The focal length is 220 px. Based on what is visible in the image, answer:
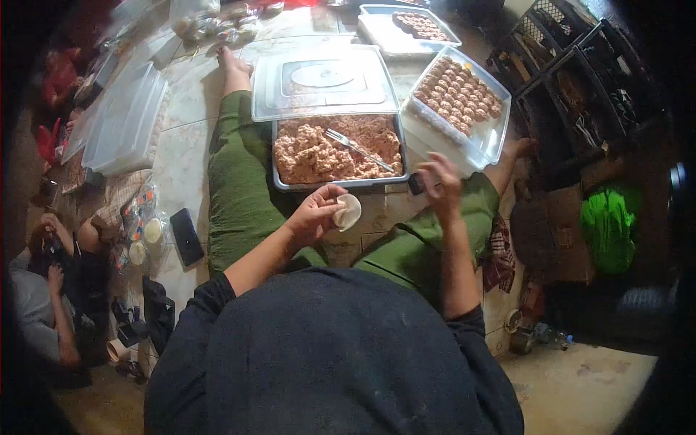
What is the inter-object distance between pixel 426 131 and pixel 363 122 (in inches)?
6.61

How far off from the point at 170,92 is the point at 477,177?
1.126 metres

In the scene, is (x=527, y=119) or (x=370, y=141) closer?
(x=370, y=141)

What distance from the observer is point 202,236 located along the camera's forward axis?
20.50 inches

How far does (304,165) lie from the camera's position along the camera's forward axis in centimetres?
44.2

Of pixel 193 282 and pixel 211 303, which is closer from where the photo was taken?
pixel 211 303

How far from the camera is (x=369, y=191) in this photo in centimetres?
59.6

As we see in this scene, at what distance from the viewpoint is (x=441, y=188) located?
0.385m

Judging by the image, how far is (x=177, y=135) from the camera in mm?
548

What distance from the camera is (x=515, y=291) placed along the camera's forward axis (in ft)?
1.952

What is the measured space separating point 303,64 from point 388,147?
32.5 cm

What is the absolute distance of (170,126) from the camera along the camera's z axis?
1.776ft

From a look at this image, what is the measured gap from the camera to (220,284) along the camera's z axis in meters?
0.320

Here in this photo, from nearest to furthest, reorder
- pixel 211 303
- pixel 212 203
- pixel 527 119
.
pixel 211 303
pixel 212 203
pixel 527 119

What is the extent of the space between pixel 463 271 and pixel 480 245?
0.515 ft

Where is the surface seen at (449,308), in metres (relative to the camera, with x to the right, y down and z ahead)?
(0.192, 0.163, 0.349)

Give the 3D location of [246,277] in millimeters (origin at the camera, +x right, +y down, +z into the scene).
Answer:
(-158, 95, 329)

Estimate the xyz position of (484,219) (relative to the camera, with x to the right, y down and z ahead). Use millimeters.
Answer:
(344, 0, 471)

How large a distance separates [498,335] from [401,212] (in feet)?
2.026

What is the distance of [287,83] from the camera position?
0.467 metres

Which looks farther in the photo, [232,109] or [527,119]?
[527,119]

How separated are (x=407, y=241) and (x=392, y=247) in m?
0.038

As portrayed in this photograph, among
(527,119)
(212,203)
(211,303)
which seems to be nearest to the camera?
(211,303)
